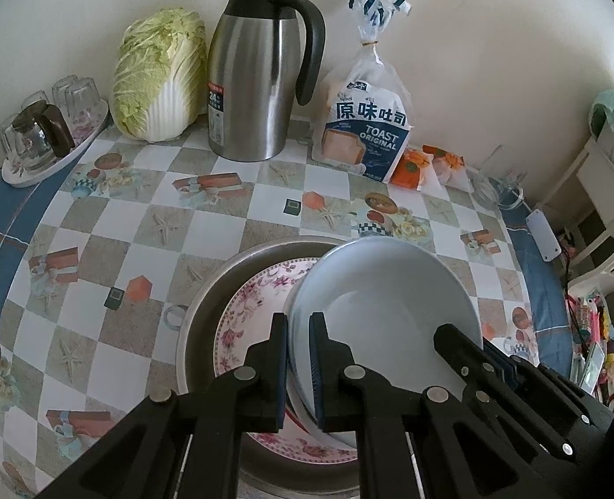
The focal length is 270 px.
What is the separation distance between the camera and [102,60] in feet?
1.055

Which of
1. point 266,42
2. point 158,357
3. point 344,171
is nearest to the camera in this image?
point 158,357

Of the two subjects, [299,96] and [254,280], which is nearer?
[254,280]

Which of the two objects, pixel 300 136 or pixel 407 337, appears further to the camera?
pixel 300 136

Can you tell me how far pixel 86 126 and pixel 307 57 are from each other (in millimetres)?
437

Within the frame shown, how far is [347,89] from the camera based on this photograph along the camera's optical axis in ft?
0.988

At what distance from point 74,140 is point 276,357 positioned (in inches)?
20.61

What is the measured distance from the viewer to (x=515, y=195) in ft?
1.262

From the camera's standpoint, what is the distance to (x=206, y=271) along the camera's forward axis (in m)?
0.277

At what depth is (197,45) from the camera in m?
0.257

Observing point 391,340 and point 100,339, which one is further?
point 100,339

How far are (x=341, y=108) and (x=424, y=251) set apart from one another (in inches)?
9.91

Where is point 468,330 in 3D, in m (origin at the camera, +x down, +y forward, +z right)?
(0.048, 0.135, 0.096)

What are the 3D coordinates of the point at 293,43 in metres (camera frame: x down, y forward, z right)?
(-0.259, 0.267, -0.014)

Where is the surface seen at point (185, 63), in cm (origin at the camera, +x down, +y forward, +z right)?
(-24.2, 26.3, -15.4)

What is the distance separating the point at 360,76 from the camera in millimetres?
297

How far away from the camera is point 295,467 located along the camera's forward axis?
148 mm

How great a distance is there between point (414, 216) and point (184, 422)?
398 mm

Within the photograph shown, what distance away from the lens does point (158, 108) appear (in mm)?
294

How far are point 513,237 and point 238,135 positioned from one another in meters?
0.540

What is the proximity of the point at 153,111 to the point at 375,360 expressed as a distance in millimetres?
387

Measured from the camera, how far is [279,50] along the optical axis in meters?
0.263

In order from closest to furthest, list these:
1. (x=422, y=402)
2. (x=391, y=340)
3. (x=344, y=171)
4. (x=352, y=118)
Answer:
(x=422, y=402) < (x=391, y=340) < (x=352, y=118) < (x=344, y=171)
